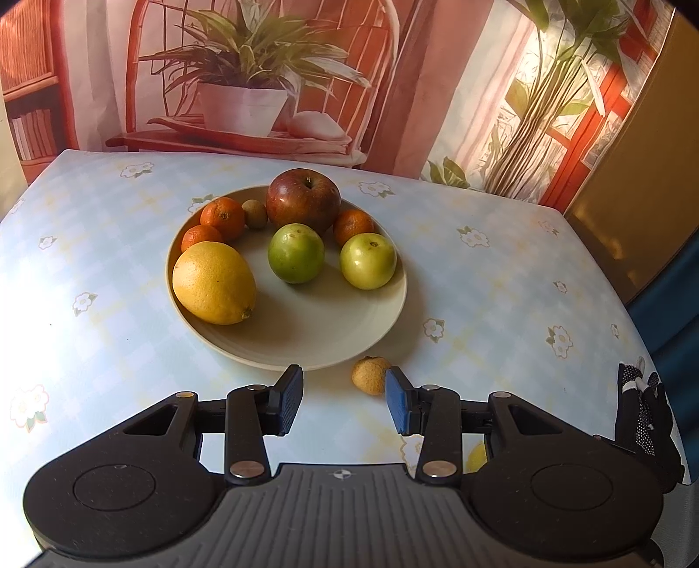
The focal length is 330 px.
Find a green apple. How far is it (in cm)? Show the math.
Pixel: (367, 257)
Endpoints: (340, 261), (396, 261)
Size in the image = 396 − 340 = 56 px
Real size ≈ 4.5 cm
Depth = focal length × real size ÷ size in the image = 330 × 4.5 ÷ 56 = 26.5 cm
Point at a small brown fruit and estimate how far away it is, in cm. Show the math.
Pixel: (370, 369)
Endpoints: (365, 392), (374, 357)
Size in the image = √((374 − 365)² + (392 − 357)²) = 36 px
Real size ≈ 2.5 cm
Depth = focal length × real size ÷ size in the image = 330 × 2.5 ÷ 36 = 22.9 cm
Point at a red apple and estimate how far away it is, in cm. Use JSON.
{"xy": [302, 196], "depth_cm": 26.0}
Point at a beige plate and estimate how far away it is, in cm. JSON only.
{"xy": [316, 324], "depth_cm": 24.9}
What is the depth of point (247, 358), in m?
0.21
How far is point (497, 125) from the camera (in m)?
0.47
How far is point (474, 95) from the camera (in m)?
0.43
